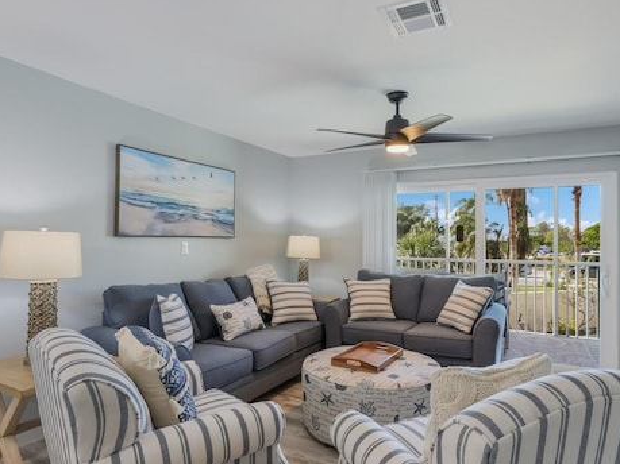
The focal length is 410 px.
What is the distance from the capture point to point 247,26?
2087mm

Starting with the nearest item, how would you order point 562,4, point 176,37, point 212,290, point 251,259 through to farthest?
point 562,4, point 176,37, point 212,290, point 251,259

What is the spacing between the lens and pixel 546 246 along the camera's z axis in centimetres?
423

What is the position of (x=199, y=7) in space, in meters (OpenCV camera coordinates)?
(-0.51, -1.04, 1.93)

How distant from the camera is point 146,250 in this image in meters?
3.44

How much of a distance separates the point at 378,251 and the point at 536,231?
167 cm

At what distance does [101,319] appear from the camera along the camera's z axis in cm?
304

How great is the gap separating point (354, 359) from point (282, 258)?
8.80 feet

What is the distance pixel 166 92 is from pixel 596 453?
3.16 metres

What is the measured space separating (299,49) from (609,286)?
3.57 metres

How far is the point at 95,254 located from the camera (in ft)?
10.0

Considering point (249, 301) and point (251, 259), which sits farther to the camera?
point (251, 259)

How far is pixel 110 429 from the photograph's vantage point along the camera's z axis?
127cm

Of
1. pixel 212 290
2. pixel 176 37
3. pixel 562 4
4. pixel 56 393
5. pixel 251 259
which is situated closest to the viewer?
pixel 56 393

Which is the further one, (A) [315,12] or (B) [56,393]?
(A) [315,12]

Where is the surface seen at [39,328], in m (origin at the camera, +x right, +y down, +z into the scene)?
(-1.48, 0.53, 2.31)

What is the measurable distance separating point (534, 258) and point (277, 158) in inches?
123

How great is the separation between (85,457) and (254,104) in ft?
8.82

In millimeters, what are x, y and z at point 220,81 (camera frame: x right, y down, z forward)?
(-608, -1034, 2847)

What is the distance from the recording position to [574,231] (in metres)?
4.05

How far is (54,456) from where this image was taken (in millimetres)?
1653

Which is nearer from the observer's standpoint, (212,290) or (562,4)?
(562,4)

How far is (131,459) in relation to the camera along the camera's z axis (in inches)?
50.9
